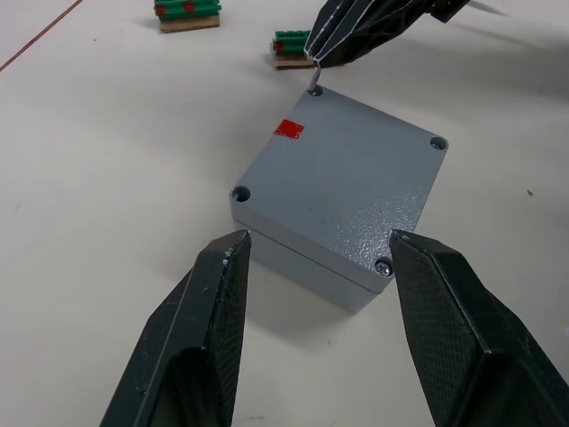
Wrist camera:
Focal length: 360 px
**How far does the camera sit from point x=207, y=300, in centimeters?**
6

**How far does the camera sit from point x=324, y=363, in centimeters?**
16

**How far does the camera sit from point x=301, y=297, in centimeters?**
18

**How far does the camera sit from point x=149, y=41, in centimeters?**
27

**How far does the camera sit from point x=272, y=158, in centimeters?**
15

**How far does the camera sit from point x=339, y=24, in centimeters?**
14

